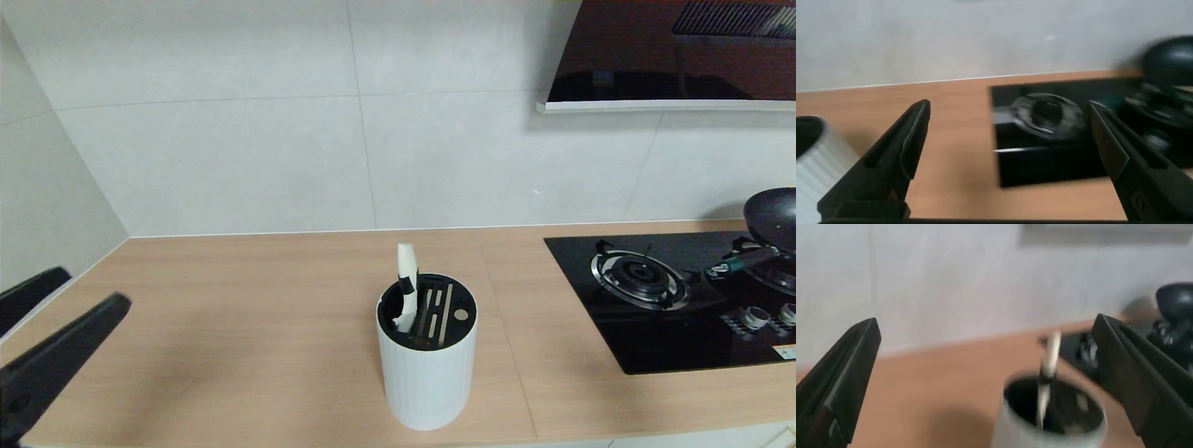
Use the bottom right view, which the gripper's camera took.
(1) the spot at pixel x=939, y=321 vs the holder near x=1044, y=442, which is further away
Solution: the spot at pixel x=939, y=321
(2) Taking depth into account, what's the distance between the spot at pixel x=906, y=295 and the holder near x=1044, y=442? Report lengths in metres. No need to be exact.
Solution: approximately 0.56 m
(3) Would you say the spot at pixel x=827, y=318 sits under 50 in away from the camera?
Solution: yes
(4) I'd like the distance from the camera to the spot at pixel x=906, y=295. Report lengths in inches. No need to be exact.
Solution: approximately 30 in
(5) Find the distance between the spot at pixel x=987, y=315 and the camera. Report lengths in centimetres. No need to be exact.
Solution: approximately 94 cm
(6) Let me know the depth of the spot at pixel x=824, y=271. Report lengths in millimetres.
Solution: approximately 624 mm
